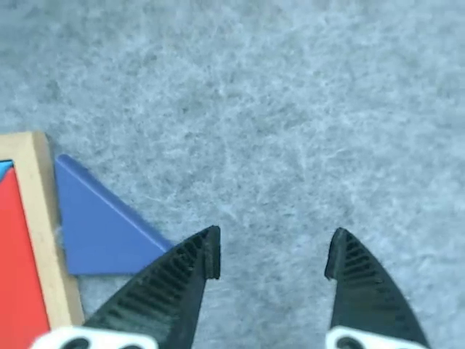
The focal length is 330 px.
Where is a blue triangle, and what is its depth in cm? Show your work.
Position in the image: (95, 226)
Edges: (66, 258), (117, 198)
Apparent span = sqrt((117 - 66)^2 + (258 - 198)^2) = 79 px
Physical span ≈ 3.0 cm
Depth = focal length * physical span / apparent span = 330 * 3.0 / 79 = 12.5 cm
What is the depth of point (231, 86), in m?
0.126
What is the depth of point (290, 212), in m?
0.131
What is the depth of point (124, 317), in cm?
8.1
